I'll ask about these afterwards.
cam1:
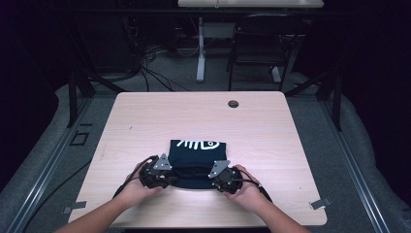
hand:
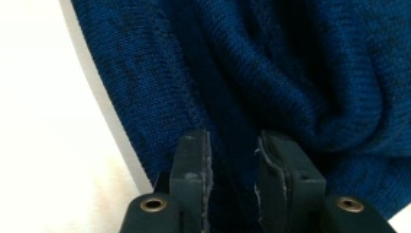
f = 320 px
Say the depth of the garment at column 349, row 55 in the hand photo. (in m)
Somewhere near 0.090 meters.
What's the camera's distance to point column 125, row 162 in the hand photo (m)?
0.098 meters or so.
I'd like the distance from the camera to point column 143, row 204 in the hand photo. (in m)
About 0.069 meters from the camera.
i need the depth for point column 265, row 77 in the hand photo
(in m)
Approximately 0.102 meters.
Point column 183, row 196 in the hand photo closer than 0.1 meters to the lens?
yes
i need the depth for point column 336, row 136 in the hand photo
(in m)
It's about 0.093 meters away.
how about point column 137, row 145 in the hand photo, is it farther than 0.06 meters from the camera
yes
